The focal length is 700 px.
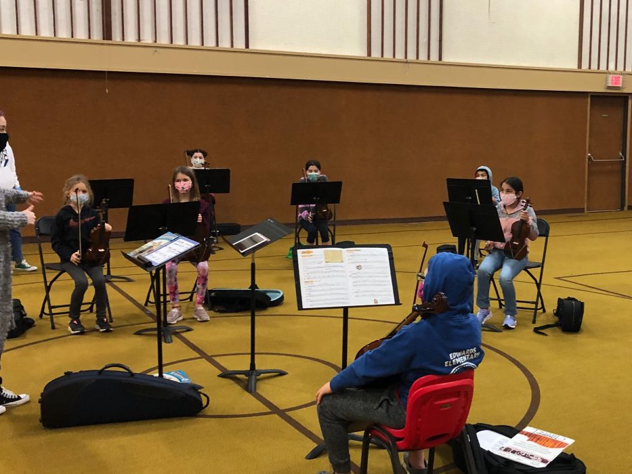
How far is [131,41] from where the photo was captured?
11834mm

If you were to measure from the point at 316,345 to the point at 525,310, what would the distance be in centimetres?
251

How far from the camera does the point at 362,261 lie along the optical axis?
4.09 m

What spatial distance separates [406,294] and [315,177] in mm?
3116

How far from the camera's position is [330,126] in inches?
537

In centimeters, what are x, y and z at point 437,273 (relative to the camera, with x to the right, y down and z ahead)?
(53, 16, 308)

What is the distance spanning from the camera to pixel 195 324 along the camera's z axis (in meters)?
6.69

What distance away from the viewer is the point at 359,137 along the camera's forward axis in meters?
13.9

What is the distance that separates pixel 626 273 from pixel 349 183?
609cm

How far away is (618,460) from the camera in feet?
12.5

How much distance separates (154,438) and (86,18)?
30.7ft

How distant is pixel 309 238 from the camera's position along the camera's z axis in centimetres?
1057

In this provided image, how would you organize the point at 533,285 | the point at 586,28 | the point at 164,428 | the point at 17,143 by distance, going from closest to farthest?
the point at 164,428 → the point at 533,285 → the point at 17,143 → the point at 586,28

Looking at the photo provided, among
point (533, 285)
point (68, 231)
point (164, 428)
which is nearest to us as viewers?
point (164, 428)

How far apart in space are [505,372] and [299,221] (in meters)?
5.64

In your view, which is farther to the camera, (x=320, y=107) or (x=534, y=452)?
(x=320, y=107)

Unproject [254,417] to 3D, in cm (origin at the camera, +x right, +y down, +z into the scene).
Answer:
(-39, 114, 441)

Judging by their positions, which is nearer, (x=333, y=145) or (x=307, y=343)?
(x=307, y=343)

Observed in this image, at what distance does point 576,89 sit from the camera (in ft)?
52.0

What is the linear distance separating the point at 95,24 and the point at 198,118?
7.50ft

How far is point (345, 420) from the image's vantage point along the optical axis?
3.23 metres

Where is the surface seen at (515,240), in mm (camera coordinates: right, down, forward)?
(1870, 29, 6578)

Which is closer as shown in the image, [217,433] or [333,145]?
[217,433]
